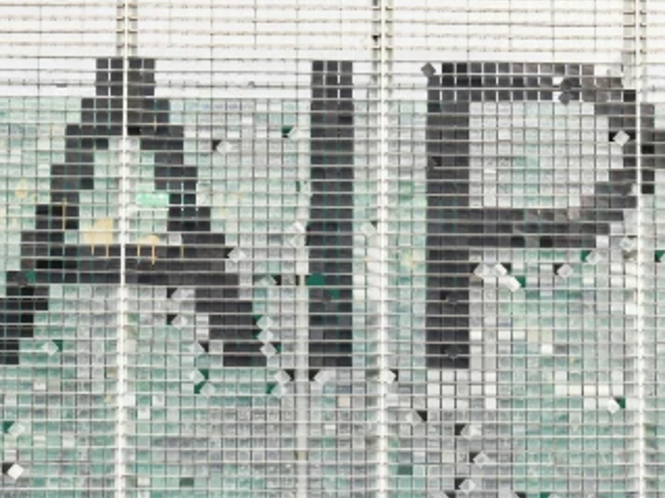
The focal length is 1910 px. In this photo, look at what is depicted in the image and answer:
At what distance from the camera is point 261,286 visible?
891 inches

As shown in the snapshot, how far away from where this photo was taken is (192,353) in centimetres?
2252

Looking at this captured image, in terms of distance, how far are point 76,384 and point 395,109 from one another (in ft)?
16.4

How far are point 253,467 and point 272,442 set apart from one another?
368 mm

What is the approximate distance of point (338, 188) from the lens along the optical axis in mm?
22760

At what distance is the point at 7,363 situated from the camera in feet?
73.9

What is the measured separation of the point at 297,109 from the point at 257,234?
1581 millimetres

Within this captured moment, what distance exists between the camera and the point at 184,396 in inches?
885

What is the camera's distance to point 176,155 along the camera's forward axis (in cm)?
2283

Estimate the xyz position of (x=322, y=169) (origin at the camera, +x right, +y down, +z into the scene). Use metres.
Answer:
(-0.12, -0.94, 22.76)

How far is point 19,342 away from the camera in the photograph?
2257 centimetres

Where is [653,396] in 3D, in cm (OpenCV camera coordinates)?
(381, 175, 2247)

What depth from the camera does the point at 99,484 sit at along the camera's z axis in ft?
73.4

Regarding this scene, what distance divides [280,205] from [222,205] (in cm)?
69

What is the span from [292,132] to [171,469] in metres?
4.26

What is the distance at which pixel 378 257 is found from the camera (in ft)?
74.2

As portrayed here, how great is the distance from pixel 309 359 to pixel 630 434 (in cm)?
391

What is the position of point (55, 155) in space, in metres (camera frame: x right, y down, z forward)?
(-3.30, -1.11, 22.87)
